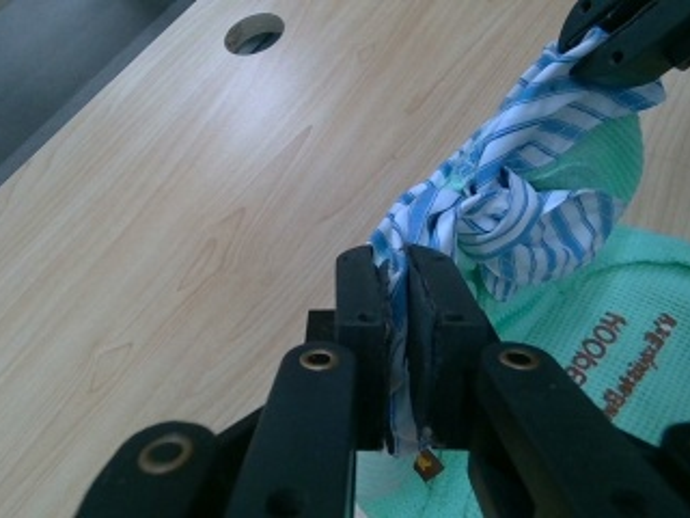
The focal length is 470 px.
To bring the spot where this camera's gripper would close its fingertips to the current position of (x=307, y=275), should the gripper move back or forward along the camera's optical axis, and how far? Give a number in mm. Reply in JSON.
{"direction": "forward", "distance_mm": 140}

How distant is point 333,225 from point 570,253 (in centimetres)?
15.3

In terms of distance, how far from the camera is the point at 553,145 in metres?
0.12

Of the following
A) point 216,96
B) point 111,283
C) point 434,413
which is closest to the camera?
point 434,413

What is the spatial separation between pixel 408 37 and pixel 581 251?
0.25m

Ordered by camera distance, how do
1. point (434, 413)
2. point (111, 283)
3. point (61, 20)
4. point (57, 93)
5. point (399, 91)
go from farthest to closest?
point (61, 20), point (57, 93), point (399, 91), point (111, 283), point (434, 413)

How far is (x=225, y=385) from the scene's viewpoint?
0.23 meters

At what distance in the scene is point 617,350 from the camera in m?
0.20

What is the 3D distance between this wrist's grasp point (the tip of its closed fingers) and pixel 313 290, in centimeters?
13.7

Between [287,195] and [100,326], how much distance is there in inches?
5.16

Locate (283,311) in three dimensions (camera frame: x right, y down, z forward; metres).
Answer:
(-0.032, 0.028, 0.246)

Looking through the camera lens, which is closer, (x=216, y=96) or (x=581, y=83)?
(x=581, y=83)

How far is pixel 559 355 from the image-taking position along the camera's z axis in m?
0.21

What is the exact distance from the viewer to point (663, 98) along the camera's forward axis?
0.13 meters

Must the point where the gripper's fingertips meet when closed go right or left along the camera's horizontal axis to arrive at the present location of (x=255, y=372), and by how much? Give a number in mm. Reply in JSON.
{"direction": "left", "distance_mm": 53}

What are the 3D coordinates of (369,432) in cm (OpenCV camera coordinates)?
(0.4, 2.9, 7.7)

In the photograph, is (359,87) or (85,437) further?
(359,87)

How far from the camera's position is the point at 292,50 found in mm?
343

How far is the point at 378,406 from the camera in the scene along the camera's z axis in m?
0.08

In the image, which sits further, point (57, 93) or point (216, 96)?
point (57, 93)

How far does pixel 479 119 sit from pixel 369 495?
21.2cm

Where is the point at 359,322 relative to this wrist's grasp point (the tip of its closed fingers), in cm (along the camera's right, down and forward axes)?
(-0.6, 0.3, -3.8)

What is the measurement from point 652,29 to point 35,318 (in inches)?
12.54

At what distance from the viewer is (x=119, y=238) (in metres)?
0.29

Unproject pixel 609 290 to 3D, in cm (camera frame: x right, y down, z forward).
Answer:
(12.2, 1.4, 21.6)

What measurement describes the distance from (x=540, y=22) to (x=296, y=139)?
0.18 meters

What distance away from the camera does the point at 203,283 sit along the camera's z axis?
0.26m
